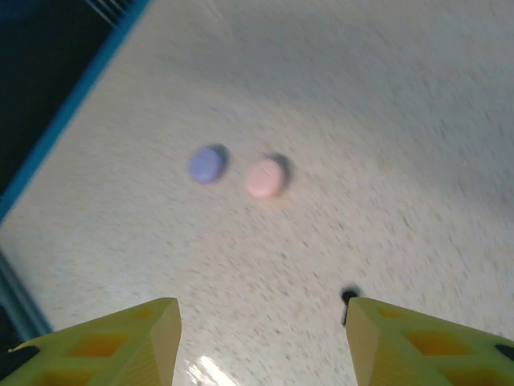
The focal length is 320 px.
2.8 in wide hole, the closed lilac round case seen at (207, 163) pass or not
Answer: Yes.
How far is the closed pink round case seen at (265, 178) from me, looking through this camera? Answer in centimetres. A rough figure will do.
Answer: 35
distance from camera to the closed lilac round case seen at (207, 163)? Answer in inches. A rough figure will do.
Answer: 15
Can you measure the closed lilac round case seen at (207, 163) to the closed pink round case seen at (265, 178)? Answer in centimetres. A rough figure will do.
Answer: 9
